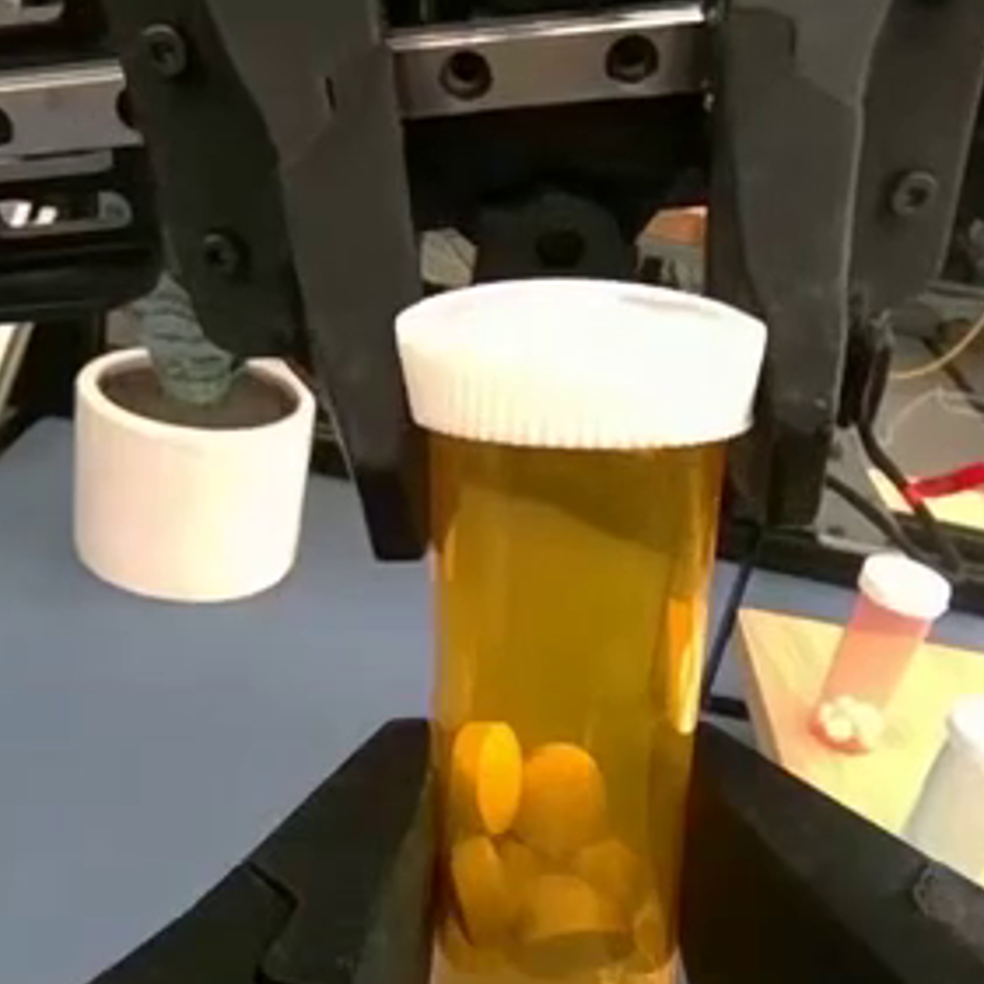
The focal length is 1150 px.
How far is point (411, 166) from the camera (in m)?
0.148
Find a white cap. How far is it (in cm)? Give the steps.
Position in the image: (590, 365)
Opposite edges: (404, 364), (758, 364)
Size in the image = 758 - 404 = 354 px
Physical size ≈ 2.5 cm
Distance from the camera = focal length × physical size / size in the image = 1150 × 2.5 / 354 = 8.1 cm
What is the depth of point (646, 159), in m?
0.147
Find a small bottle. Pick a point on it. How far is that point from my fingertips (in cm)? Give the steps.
Where the fingertips would meet: pixel (578, 781), depth ≈ 10.9 cm
Small bottle: pixel (901, 590), depth ≈ 34.5 cm
Ahead = object depth - fingertip depth = 34.5 - 10.9 = 23.6 cm
Right of the fingertips ≈ 12.1 cm
Down from the fingertips ≈ -1.7 cm
Straight-line distance = √(ahead² + right² + down²) = √(23.6² + 12.1² + (-1.7)²) = 26.6 cm
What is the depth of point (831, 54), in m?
0.107
